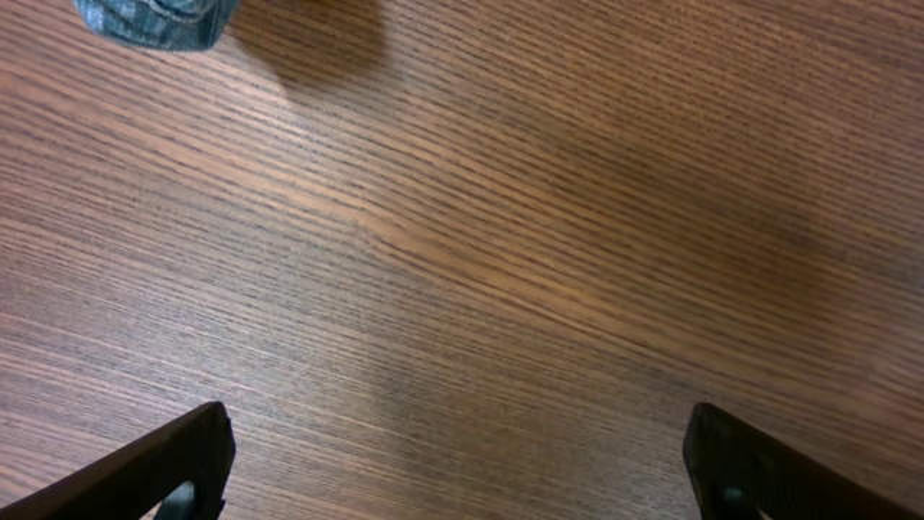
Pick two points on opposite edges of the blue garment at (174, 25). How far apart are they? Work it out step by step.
Actual size: about 2.7 cm
Edges: (87, 25), (224, 25)
Size in the image = 224 - 87 = 137 px
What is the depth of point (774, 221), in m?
0.138
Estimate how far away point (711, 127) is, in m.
0.132
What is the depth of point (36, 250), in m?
0.148
